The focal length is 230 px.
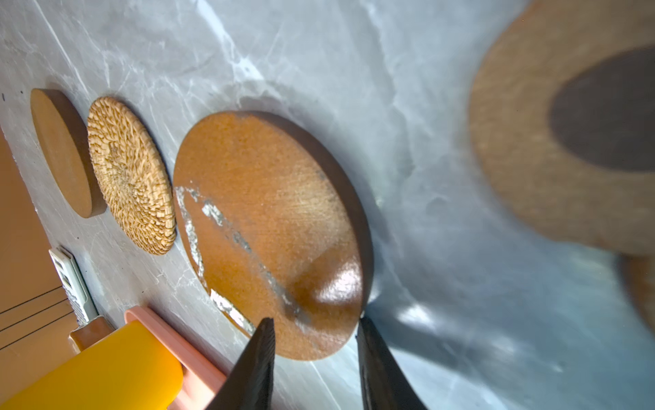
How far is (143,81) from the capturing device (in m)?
0.128

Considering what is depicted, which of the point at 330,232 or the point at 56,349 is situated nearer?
the point at 330,232

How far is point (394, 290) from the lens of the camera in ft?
0.272

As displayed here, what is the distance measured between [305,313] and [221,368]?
14.2cm

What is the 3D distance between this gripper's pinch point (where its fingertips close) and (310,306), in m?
0.010

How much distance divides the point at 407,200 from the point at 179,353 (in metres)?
0.218

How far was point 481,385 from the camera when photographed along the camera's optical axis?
76 millimetres

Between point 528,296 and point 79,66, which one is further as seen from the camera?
point 79,66

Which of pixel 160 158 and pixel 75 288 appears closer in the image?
pixel 160 158

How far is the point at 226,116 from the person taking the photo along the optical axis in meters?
0.087

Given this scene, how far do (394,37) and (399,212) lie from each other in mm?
47

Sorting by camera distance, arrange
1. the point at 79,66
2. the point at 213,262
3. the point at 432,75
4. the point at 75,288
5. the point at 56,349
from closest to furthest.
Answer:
the point at 432,75 → the point at 213,262 → the point at 79,66 → the point at 75,288 → the point at 56,349

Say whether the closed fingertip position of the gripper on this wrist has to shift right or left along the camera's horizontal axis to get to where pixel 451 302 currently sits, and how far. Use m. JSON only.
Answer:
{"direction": "right", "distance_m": 0.043}

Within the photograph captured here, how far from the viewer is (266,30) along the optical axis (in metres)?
0.081

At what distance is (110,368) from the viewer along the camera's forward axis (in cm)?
18.1

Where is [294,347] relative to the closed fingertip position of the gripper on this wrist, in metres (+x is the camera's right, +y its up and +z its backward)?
(-0.010, -0.013, -0.011)

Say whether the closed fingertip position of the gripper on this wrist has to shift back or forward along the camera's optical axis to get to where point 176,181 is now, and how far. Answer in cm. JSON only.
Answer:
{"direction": "forward", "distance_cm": 2.3}

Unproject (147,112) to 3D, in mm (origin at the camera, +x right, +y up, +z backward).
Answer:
(-101, 47, -135)

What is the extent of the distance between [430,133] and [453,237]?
29 millimetres

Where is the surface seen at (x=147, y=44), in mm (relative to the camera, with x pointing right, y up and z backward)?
(-88, 73, -117)

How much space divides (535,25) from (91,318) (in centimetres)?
59.2

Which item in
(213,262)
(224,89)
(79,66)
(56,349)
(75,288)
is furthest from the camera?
(56,349)

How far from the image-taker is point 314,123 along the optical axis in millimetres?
82

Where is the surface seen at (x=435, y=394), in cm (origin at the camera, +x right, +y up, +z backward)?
(4.4, -6.9, -8.6)

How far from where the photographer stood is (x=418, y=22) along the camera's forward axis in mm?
59

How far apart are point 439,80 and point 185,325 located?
24.4 centimetres

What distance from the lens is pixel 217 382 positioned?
17.1 centimetres
